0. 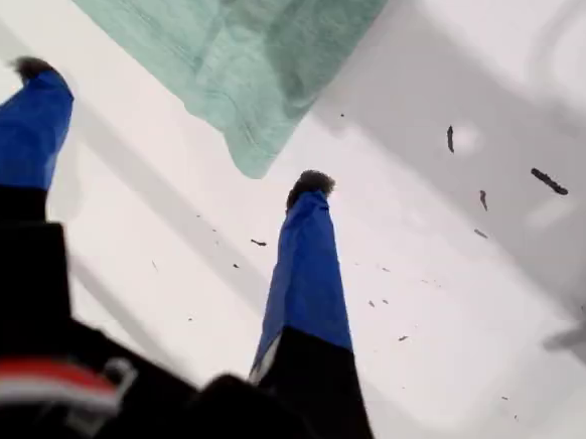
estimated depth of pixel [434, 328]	25.1 centimeters.
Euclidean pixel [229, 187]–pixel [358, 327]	10.9 centimeters.
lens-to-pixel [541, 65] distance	17.1 centimeters.
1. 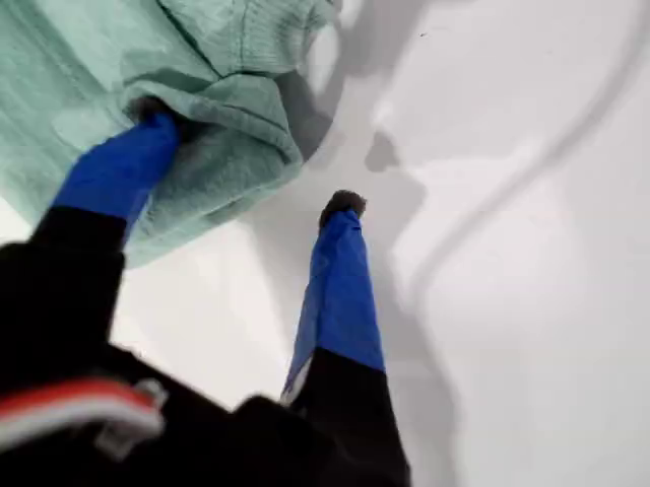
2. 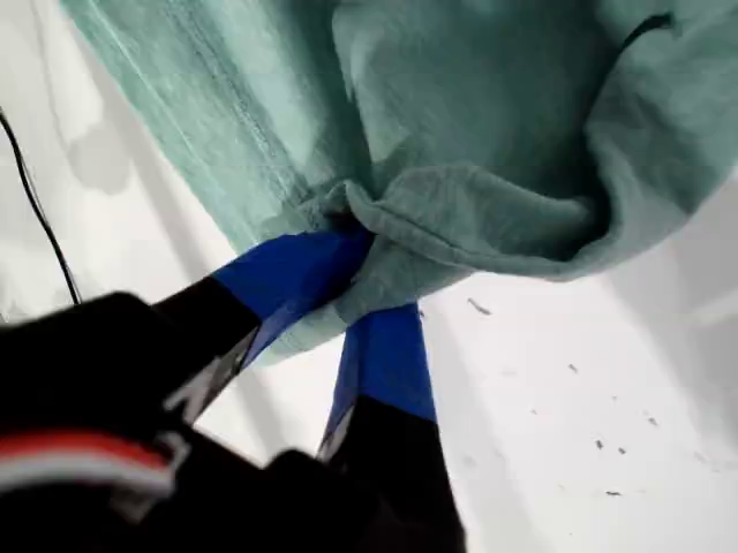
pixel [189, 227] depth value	37.4 centimeters.
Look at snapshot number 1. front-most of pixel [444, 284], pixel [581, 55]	Pixel [581, 55].
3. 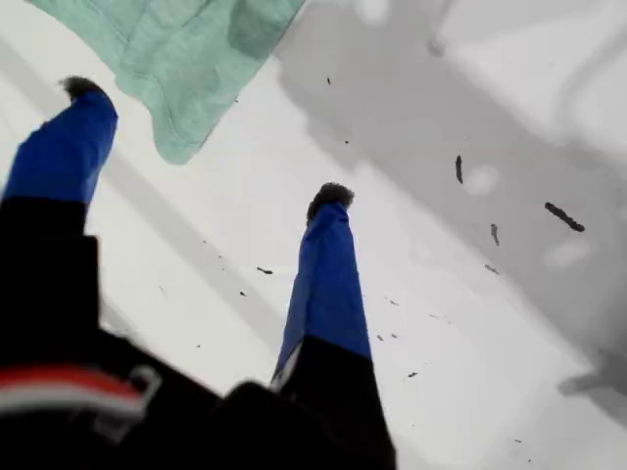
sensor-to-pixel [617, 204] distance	16.0 centimeters.
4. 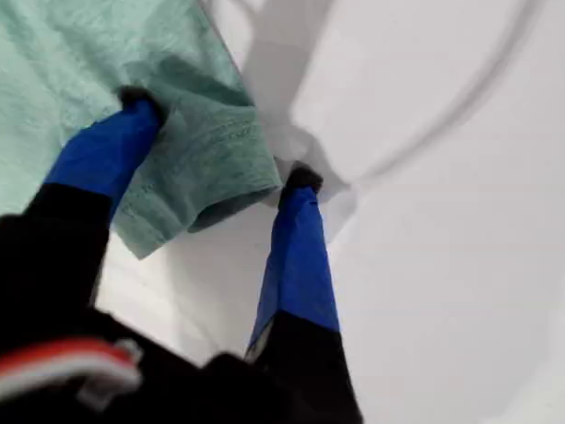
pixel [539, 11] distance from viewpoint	13.1 centimeters.
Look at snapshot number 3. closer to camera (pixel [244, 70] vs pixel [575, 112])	Pixel [575, 112].
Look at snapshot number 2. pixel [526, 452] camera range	27.1 centimeters.
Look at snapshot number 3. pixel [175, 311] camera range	36.4 centimeters.
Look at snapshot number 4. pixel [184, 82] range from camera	15.2 centimeters.
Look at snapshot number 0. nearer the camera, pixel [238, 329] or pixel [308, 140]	Pixel [308, 140].
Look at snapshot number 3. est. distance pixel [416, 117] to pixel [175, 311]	25.3 centimeters.
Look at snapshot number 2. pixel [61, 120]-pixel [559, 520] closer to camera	Pixel [559, 520].
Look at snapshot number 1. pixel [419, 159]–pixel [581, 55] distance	5.6 centimeters.
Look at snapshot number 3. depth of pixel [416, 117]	18.0 centimeters.
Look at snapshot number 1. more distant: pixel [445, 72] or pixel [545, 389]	Pixel [545, 389].
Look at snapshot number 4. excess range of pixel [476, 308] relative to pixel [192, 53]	3.5 centimeters.
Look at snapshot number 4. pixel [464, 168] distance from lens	15.7 centimeters.
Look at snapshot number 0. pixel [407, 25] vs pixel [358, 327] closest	Pixel [407, 25].
